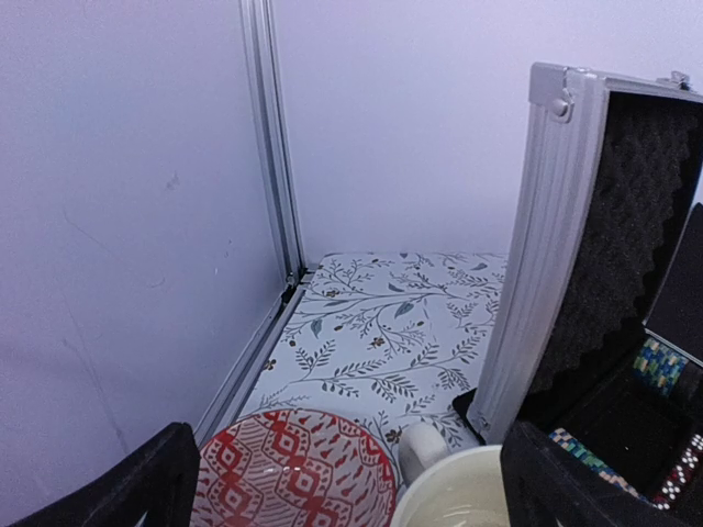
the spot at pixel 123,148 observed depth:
23.8 centimetres.
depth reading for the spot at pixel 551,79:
10.8 centimetres.
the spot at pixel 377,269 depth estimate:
49.1 centimetres.
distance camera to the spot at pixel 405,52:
40.5 centimetres.
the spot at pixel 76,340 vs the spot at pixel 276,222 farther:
The spot at pixel 276,222.
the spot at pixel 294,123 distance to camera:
47.1 centimetres.
